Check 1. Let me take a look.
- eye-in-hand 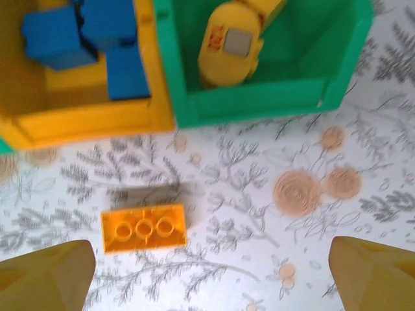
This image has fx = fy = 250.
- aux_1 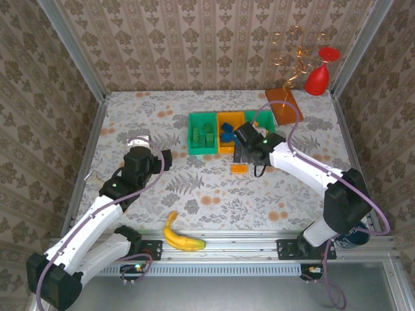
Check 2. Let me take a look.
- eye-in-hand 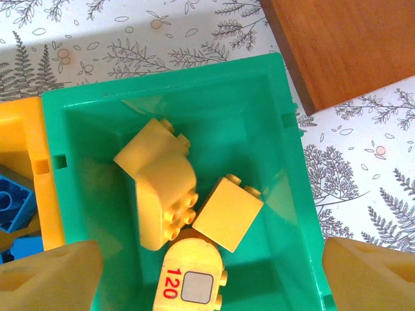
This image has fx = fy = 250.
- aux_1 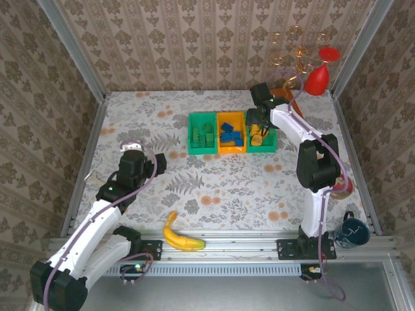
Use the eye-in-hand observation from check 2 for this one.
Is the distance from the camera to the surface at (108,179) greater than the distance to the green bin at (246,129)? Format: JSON {"answer": false}
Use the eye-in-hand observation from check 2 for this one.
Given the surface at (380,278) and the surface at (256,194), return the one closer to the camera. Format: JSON {"answer": "surface at (380,278)"}
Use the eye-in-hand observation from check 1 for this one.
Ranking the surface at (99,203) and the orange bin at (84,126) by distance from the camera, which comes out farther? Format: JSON {"answer": "surface at (99,203)"}
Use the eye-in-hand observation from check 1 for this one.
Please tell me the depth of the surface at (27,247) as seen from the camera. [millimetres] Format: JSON {"answer_mm": 213}
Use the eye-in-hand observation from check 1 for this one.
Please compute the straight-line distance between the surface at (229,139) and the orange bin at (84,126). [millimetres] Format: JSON {"answer_mm": 113}
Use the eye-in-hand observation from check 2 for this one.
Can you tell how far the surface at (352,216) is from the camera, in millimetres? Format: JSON {"answer_mm": 201}
